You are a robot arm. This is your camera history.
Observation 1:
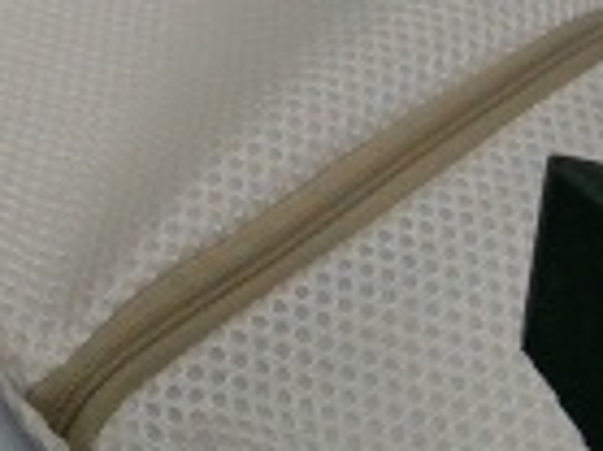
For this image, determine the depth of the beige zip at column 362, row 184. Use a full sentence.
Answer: The range from the camera to the beige zip at column 362, row 184 is 20.2 centimetres.
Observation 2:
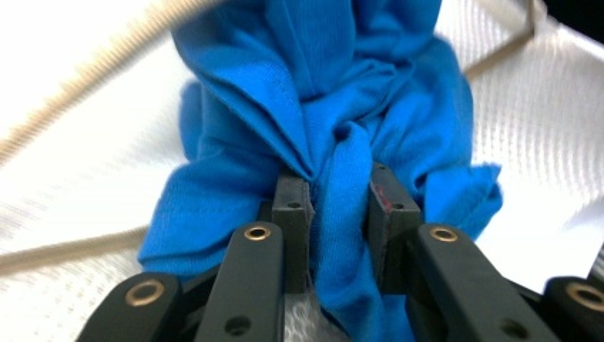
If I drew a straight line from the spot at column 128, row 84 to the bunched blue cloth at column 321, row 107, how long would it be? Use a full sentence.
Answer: The bunched blue cloth at column 321, row 107 lies at a distance from the spot at column 128, row 84 of about 11.2 centimetres.
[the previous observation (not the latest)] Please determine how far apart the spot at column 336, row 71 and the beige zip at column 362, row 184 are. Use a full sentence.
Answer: The Euclidean distance from the spot at column 336, row 71 to the beige zip at column 362, row 184 measures 2.8 centimetres.
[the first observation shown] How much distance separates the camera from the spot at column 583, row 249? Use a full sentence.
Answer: The estimated depth of the spot at column 583, row 249 from the camera is 9.5 centimetres.
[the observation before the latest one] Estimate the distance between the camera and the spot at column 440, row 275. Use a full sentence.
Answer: The range from the camera to the spot at column 440, row 275 is 19.6 centimetres.
